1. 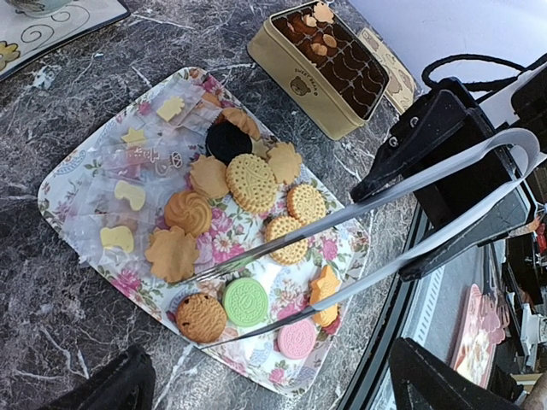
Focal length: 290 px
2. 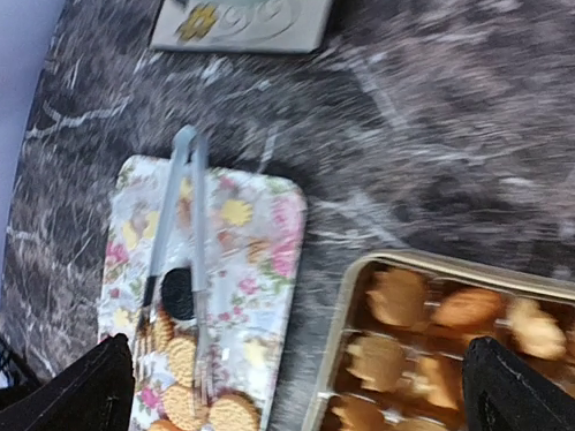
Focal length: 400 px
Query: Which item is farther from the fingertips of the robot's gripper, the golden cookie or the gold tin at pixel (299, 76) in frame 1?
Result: the gold tin
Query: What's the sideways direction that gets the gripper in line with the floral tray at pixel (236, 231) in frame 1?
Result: left
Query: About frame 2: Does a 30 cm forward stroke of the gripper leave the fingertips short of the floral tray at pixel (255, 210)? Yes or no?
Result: no
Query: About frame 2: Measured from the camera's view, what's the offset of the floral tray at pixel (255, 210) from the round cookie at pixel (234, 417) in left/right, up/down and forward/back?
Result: 1.8 cm right, 17.0 cm up, 3.4 cm forward
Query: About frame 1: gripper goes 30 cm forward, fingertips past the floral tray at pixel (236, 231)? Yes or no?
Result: yes
